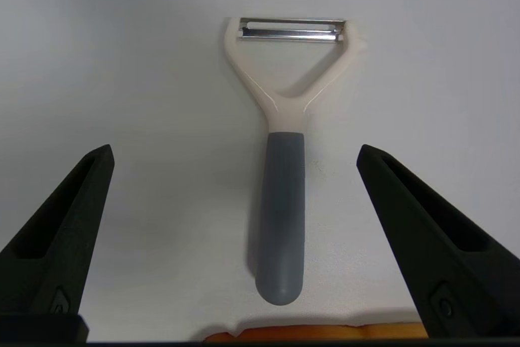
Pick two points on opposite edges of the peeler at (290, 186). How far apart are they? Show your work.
Real span ≈ 14.5 cm
Opposite edges: (288, 303), (294, 19)
Apparent span = √((294 − 288)² + (303 − 19)²) = 284 px
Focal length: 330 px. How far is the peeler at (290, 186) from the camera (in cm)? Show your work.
Depth = focal length × real span ÷ apparent span = 330 × 14.5 ÷ 284 = 16.8 cm
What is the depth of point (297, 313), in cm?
17.7
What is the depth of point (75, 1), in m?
0.18
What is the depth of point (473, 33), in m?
0.17
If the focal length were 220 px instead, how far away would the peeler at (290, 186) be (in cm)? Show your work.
Depth = focal length × real span ÷ apparent span = 220 × 14.5 ÷ 284 = 11.2 cm
